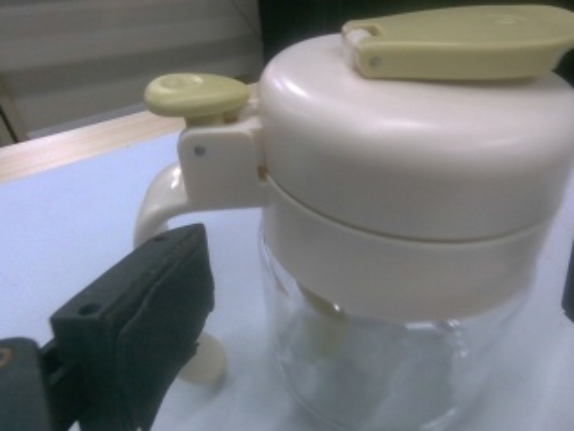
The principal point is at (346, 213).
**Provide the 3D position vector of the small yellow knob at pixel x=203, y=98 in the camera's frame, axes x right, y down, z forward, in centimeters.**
-3.0, -2.4, 8.1

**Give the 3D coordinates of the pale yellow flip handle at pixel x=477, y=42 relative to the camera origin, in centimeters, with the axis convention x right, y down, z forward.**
2.6, -3.5, 7.8

